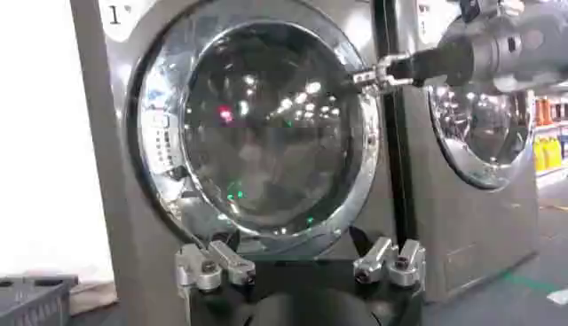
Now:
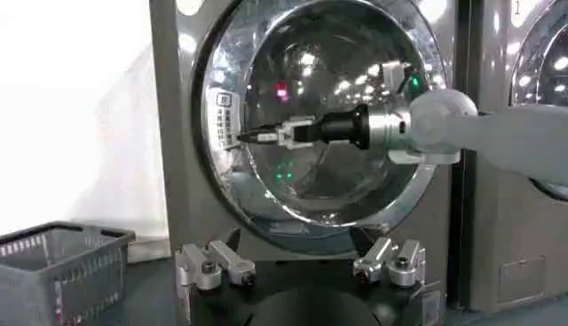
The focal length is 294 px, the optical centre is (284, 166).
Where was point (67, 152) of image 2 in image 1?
out of view
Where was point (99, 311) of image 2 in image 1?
out of view
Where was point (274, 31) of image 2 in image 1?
[209, 53]
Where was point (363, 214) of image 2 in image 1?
[316, 222]
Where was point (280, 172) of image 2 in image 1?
[231, 192]
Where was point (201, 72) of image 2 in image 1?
[135, 95]
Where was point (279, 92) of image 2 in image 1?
[222, 114]
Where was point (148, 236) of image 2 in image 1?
[94, 280]
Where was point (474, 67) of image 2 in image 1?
hidden
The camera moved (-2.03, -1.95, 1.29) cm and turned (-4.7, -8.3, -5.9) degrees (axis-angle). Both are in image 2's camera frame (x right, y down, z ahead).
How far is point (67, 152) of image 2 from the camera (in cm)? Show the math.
In image 1: out of view, so can't triangulate
Estimated depth ~ 101.5 cm
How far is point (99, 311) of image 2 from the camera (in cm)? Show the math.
In image 1: out of view, so can't triangulate
Estimated depth ~ 78.9 cm
